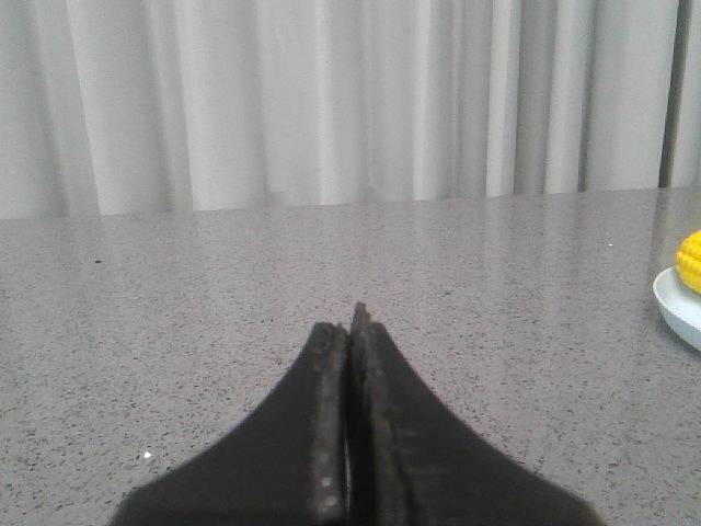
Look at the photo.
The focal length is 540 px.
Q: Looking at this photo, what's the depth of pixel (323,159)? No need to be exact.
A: 744 mm
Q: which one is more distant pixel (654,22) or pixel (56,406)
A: pixel (654,22)
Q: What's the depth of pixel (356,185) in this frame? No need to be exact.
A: 764 mm
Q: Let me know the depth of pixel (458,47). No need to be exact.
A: 717 mm
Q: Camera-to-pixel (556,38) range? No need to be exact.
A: 714 mm
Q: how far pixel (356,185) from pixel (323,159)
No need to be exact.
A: 61 mm
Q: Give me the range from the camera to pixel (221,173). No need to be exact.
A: 735 mm
